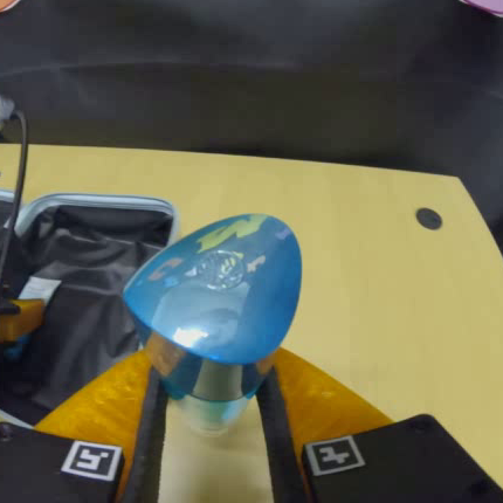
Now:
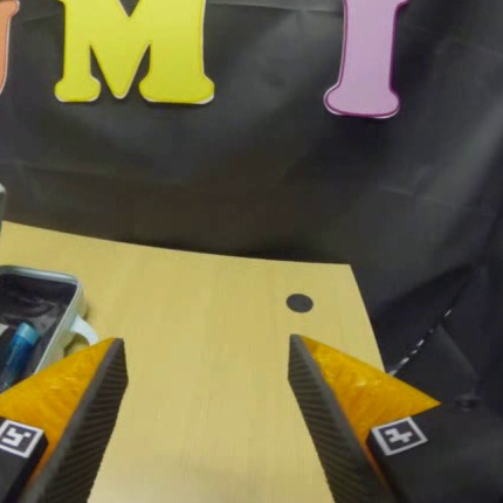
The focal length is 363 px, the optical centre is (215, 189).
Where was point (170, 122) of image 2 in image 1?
out of view
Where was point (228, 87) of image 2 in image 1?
out of view
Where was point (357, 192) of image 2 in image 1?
[474, 93]
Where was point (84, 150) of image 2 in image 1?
[149, 37]
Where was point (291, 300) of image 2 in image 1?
[420, 215]
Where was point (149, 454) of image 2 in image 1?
hidden
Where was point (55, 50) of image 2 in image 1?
out of view
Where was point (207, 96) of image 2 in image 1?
out of view
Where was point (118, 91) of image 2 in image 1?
out of view
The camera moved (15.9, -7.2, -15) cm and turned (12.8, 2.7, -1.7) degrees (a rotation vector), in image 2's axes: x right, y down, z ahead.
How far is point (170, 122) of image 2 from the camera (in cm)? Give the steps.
Match in image 1: out of view, so can't triangulate
Depth ≈ 71.5 cm
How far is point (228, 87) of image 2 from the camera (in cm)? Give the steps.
Match in image 1: out of view, so can't triangulate
Depth ≈ 66.5 cm
